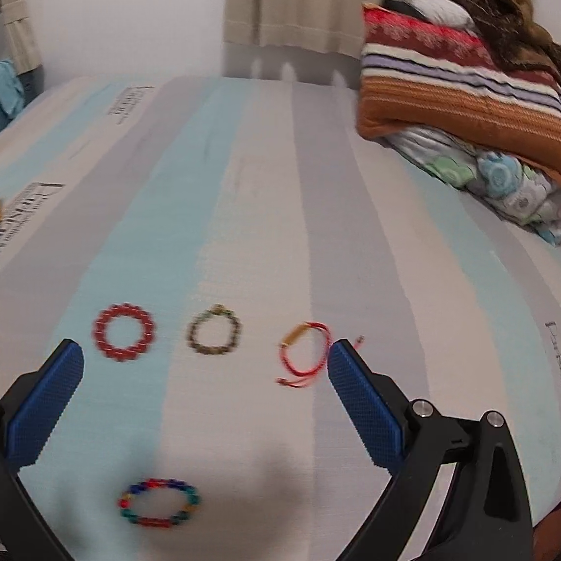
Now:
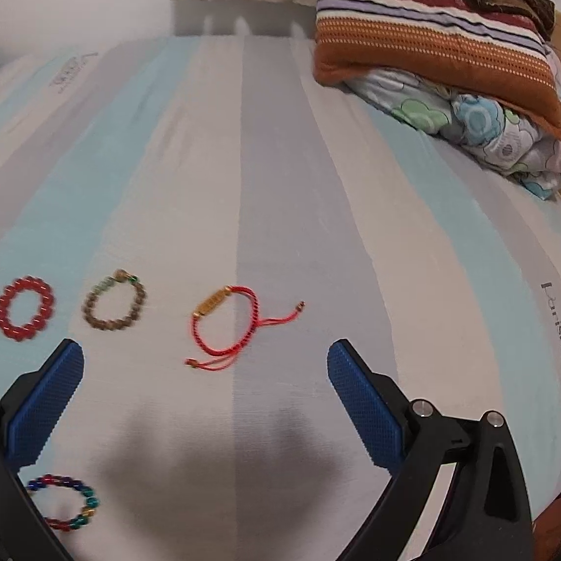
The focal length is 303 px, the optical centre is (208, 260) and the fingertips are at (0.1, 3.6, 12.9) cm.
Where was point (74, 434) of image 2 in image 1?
[181, 441]
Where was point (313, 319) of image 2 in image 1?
[369, 350]
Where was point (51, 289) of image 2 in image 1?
[151, 317]
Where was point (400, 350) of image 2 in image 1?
[432, 378]
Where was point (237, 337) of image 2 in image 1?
[315, 362]
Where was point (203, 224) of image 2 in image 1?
[281, 268]
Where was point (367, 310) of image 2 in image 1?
[408, 345]
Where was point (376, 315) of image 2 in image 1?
[414, 348]
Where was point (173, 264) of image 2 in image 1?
[261, 302]
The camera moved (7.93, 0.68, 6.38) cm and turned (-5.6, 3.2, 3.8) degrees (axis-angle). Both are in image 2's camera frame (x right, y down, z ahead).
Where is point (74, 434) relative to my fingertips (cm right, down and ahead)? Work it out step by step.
In image 1: (181, 441)
Lens distortion: too large to triangulate
Depth by eye ~ 19.9 cm
Right of the camera ~ -10.9 cm
Down from the camera ~ 14.1 cm
Offset = (right, down, depth) - fingertips = (-10.9, 14.1, 19.9) - (0.1, 3.6, 12.9) = (-11.0, 10.5, 7.0) cm
Between the fingers? no
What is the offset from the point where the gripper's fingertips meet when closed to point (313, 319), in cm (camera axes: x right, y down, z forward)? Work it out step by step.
In image 1: (369, 350)
Lens distortion: too large to triangulate
Depth by eye ~ 25.9 cm
Right of the camera ~ 9.4 cm
Down from the camera ~ 5.3 cm
Offset = (right, down, depth) - fingertips = (9.4, 5.3, 25.9) - (0.1, 3.6, 12.9) = (9.3, 1.7, 13.0) cm
Between the fingers? no
